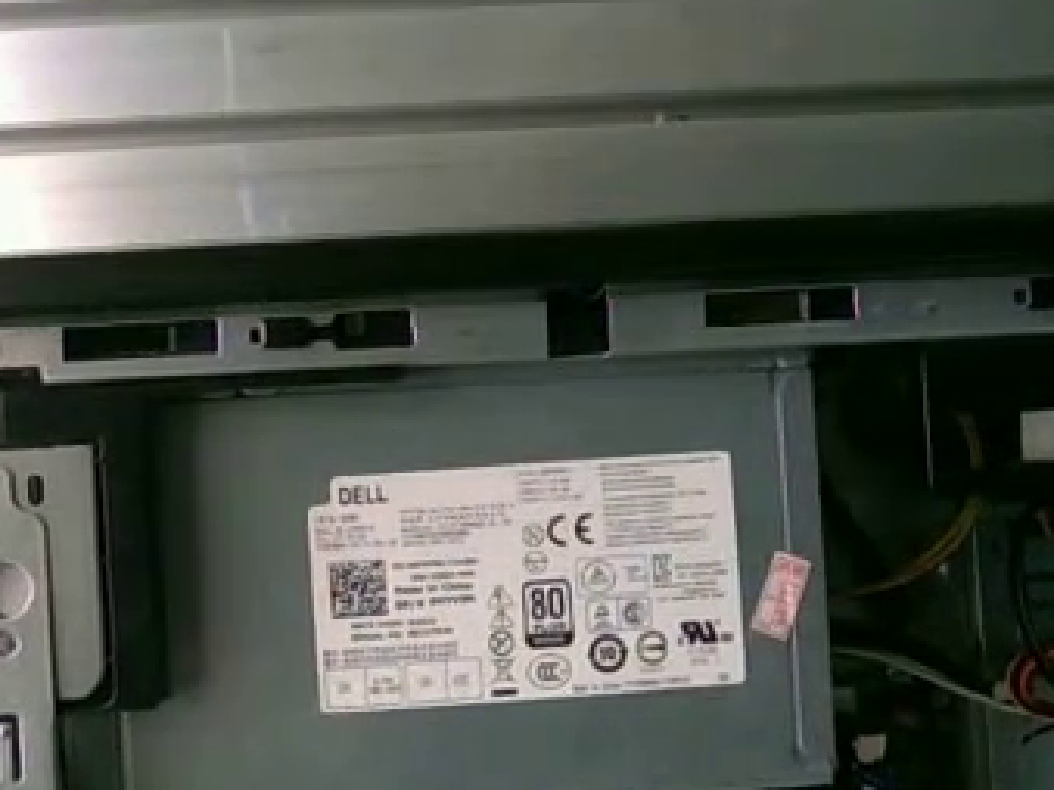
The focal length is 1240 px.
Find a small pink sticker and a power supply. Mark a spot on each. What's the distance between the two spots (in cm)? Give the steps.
Small pink sticker: at (778, 589), depth ≈ 22.3 cm
Power supply: at (315, 754), depth ≈ 22.1 cm
Difference in the image plane ≈ 8.9 cm
Depth difference = 22.3 − 22.1 = 0.2 cm
Distance = √(difference in the image plane² + depth difference²) = √(8.9² + 0.2²) = 8.9 cm
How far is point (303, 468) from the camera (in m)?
0.222
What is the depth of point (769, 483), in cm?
22.4
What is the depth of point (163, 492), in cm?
22.1
